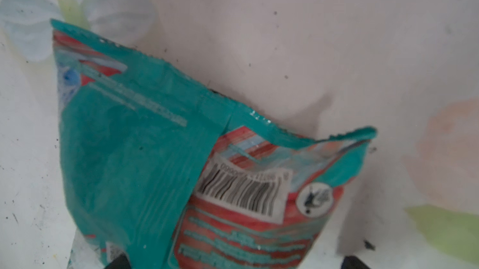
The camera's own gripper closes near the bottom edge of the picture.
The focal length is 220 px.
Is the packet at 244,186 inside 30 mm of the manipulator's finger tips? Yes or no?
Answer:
No.
